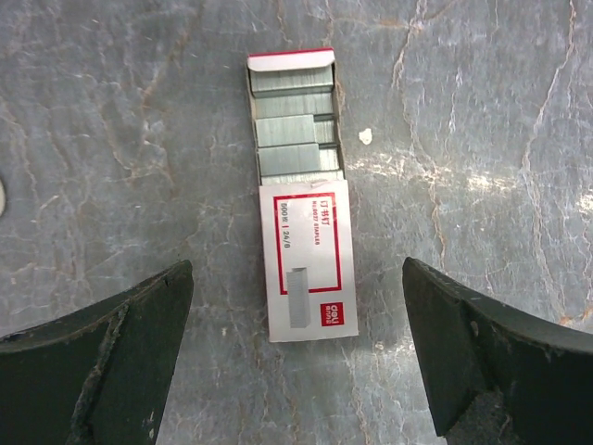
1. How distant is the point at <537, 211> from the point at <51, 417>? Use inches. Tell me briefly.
As the crow flies, the point at <51, 417> to the point at <537, 211> is 7.6 inches.
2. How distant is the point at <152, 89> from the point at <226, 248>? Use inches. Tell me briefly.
As the crow flies, the point at <226, 248> to the point at <152, 89> is 3.2 inches.
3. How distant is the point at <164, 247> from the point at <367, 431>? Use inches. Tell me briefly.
As the crow flies, the point at <367, 431> to the point at <164, 247> is 5.1 inches.
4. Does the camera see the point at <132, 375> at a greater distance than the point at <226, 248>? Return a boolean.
false
